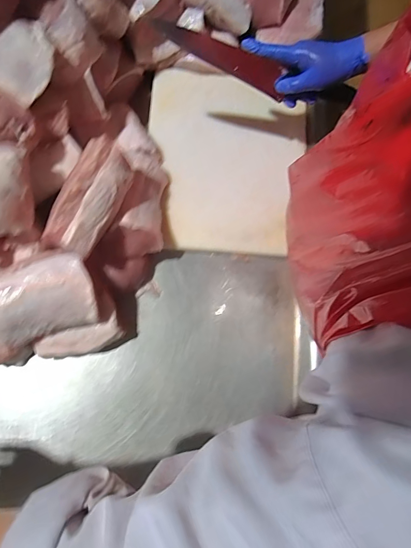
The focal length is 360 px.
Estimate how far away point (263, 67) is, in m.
0.524
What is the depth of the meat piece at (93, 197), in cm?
50.5
